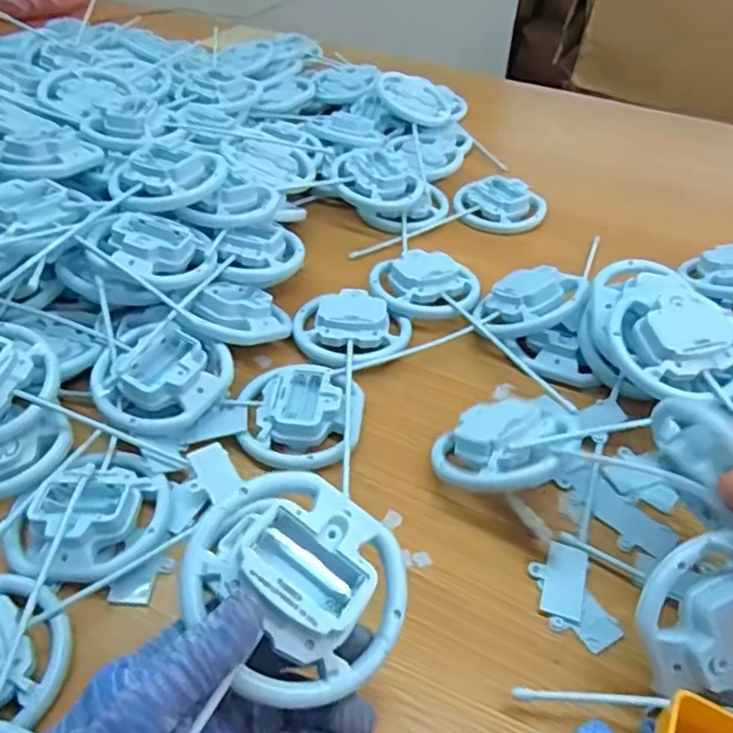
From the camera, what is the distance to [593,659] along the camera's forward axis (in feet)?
1.280

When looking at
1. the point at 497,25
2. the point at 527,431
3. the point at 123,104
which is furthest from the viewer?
the point at 497,25

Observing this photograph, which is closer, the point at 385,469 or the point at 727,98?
the point at 385,469

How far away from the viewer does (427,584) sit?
424mm

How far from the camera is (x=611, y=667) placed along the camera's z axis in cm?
38.5

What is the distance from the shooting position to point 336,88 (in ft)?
3.222

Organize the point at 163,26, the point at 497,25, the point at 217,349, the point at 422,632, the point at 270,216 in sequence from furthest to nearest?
1. the point at 497,25
2. the point at 163,26
3. the point at 270,216
4. the point at 217,349
5. the point at 422,632

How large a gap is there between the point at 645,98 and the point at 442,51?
0.893 meters

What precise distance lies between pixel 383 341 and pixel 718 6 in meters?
1.315

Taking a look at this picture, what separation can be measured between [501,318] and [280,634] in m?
0.377

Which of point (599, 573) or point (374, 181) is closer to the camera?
point (599, 573)

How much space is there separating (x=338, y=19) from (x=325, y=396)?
1895mm

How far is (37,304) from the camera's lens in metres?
0.587

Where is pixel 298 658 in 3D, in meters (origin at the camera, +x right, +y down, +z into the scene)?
(-0.029, 0.125, 0.279)

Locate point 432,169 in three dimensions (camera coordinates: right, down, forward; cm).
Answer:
(8.2, -24.5, 81.2)

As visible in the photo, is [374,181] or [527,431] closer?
[527,431]

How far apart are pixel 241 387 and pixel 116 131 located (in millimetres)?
348

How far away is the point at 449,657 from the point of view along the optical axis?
1.285 feet

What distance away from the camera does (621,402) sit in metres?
0.531

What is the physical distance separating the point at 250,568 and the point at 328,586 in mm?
37

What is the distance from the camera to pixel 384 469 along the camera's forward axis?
0.489 metres

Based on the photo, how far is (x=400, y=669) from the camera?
384 mm

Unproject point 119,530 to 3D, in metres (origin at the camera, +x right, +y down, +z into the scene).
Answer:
(-0.159, 0.106, 0.421)
